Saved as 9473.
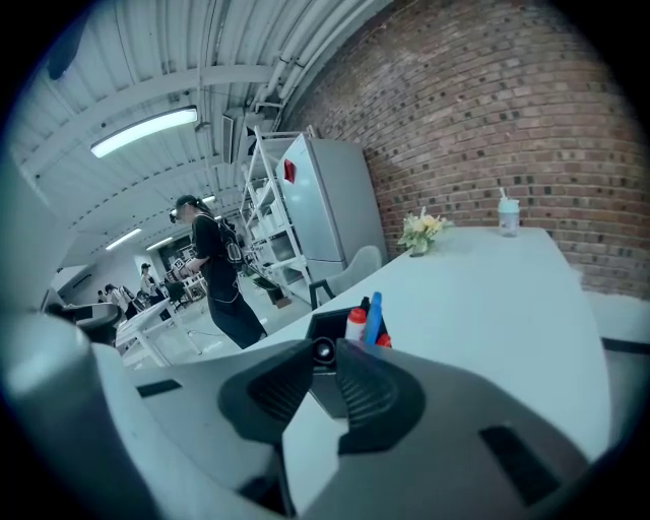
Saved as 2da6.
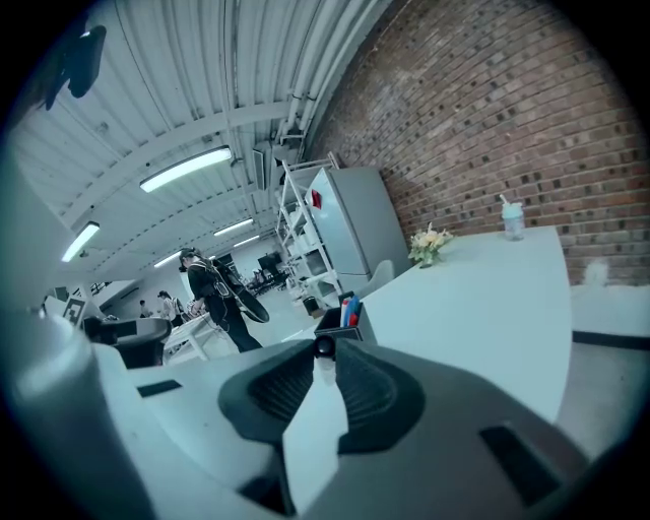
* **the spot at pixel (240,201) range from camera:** 3.46 metres
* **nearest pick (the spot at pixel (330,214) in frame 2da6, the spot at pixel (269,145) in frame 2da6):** The spot at pixel (330,214) in frame 2da6
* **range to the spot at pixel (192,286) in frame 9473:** 3.64 metres
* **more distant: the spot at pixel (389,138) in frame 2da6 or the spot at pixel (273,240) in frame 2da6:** The spot at pixel (273,240) in frame 2da6
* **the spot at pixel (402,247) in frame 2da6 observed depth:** 1.27 metres
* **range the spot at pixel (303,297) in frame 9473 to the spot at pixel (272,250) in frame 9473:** 0.83 metres
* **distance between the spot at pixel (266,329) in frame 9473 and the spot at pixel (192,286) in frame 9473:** 3.71 metres
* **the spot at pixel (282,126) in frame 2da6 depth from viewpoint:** 1.61 metres
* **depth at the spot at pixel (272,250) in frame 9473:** 2.16 metres
